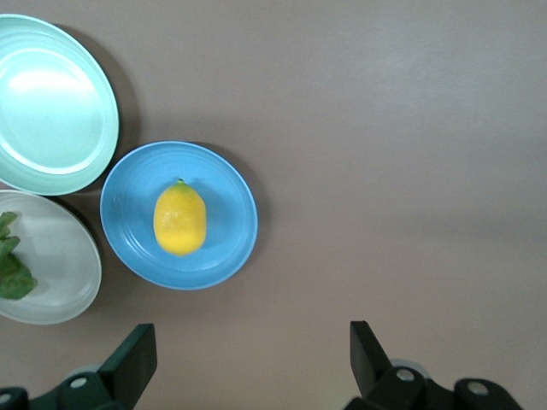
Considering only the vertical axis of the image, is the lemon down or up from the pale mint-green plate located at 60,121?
Down.

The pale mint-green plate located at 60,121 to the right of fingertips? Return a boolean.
False

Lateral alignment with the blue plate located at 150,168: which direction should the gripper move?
Left.

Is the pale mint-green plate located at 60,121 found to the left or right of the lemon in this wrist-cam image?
Left.

